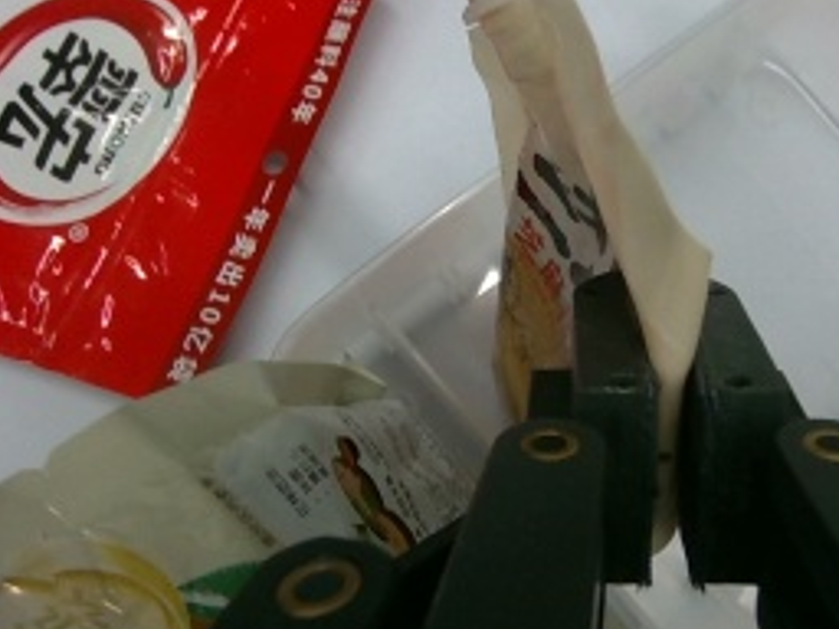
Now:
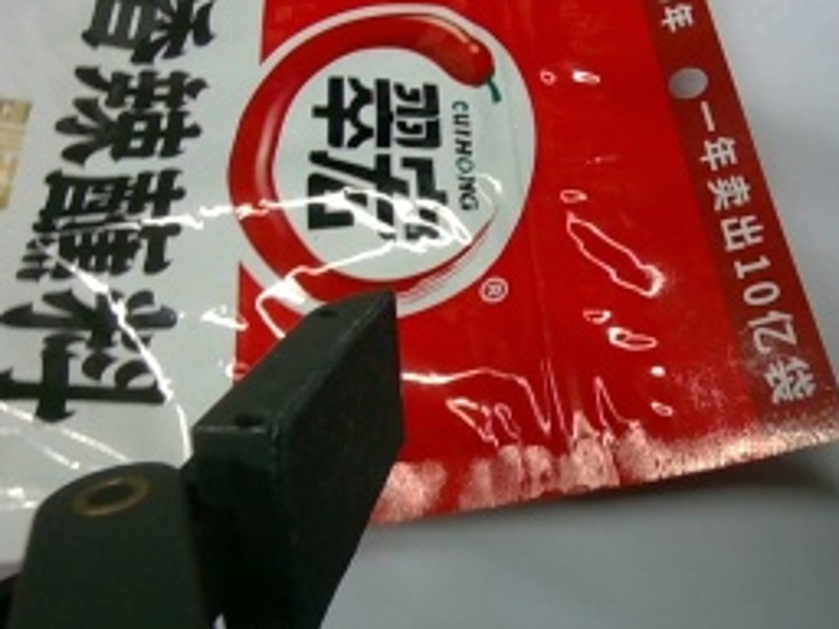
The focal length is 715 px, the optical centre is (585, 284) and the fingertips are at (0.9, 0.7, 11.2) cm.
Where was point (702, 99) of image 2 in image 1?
[274, 179]
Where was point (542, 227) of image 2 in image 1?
[131, 209]
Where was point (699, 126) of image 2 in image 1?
[259, 195]
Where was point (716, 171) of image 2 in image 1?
[246, 229]
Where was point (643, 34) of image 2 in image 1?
[277, 111]
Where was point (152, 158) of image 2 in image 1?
out of view
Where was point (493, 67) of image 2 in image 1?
[180, 80]
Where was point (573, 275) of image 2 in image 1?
[125, 249]
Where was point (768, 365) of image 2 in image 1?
[180, 356]
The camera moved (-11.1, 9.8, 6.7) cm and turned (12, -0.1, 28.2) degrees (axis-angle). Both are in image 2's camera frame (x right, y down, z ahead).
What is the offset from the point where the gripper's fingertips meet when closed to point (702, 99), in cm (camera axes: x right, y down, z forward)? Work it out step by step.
Match in image 1: (274, 179)
Lens distortion: small
With the camera's turn undone = (274, 179) rotated by (-12, 0.1, -28.2) degrees = (295, 485)
Disparity in x = 295 - 702 = -407 px
Pixels from centre = 295 - 585 = -290 px
Depth = (focal length * move right - pixels from centre * move ahead) / disparity = (715 * (-11.1) - (-290) * 6.7) / (-407) = (-7936.5 - (-1943)) / (-407) = -5993.5 / (-407) = 14.7 cm
Right of the camera = (x - centre x) * depth / focal length = (702 - 585) * 14.7 / 715 = 2.4 cm
Down from the camera = (y - centre y) * depth / focal length = (99 - 284) * 14.7 / 715 = -3.8 cm
Offset = (right, down, depth) - fingertips = (2.4, -3.8, 14.7) - (0.9, 0.7, 11.2) = (1.5, -4.5, 3.5) cm
Between the fingers? no
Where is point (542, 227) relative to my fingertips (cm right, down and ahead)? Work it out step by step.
Match in image 1: (131, 209)
Lens distortion: small
With the camera's turn undone = (131, 209) rotated by (-12, 0.1, -28.2) degrees = (174, 584)
Disparity in x = 174 - 542 = -368 px
Pixels from centre = 174 - 585 = -411 px
Depth = (focal length * move right - pixels from centre * move ahead) / disparity = (715 * (-11.1) - (-411) * 6.7) / (-368) = (-7936.5 - (-2753.7)) / (-368) = -5182.8 / (-368) = 14.1 cm
Right of the camera = (x - centre x) * depth / focal length = (542 - 585) * 14.1 / 715 = -0.8 cm
Down from the camera = (y - centre y) * depth / focal length = (227 - 284) * 14.1 / 715 = -1.1 cm
Offset = (right, down, depth) - fingertips = (-0.8, -1.1, 14.1) - (0.9, 0.7, 11.2) = (-1.7, -1.8, 2.9) cm
Between the fingers? no
